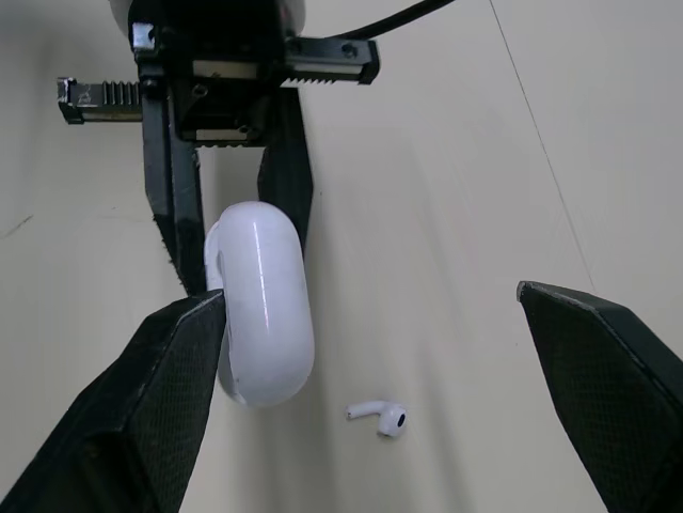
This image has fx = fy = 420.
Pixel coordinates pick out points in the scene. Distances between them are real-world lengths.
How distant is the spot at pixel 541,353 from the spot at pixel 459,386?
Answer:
It comes to 15.3 cm.
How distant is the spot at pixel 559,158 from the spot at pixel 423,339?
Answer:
It comes to 20.0 cm.
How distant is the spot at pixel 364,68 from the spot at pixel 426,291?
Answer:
It comes to 14.7 cm.
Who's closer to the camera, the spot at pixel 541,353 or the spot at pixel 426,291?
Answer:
Looks like the spot at pixel 541,353.
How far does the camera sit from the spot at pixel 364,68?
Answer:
I'd estimate 14.5 cm.
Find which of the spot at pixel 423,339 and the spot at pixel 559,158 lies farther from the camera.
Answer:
I'd go with the spot at pixel 559,158.
